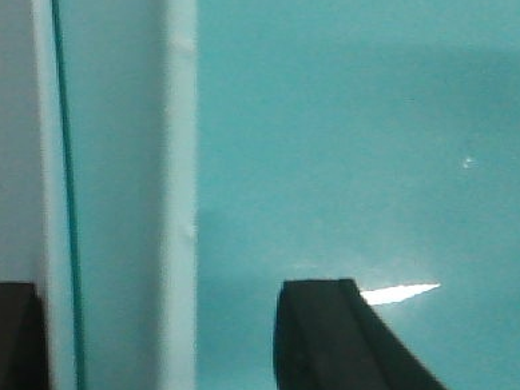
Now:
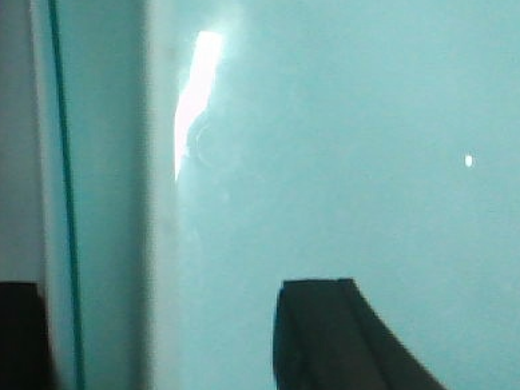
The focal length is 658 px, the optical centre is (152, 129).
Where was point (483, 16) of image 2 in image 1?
[471, 9]
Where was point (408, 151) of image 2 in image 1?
[395, 143]
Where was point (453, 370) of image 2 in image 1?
[436, 361]
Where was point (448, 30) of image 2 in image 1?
[437, 22]
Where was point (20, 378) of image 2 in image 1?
on the gripper
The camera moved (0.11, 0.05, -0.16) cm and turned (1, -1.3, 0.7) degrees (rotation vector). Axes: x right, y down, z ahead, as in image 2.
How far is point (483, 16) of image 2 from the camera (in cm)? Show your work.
Match in image 1: (471, 9)
Lens distortion: small
With the camera's turn undone = (471, 9) rotated by (-1, 1.3, -0.7) degrees = (487, 16)
Disparity in x = 487 - 483 = 4 px, too small to triangulate
Depth by eye: about 24.8 cm
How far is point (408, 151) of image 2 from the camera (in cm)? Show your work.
Match in image 1: (395, 143)
Lens distortion: small
With the camera's turn undone = (395, 143) rotated by (-1, 1.3, -0.7) degrees = (412, 152)
Disparity in x = 412 - 408 = 4 px, too small to triangulate
Depth by eye: about 23.1 cm
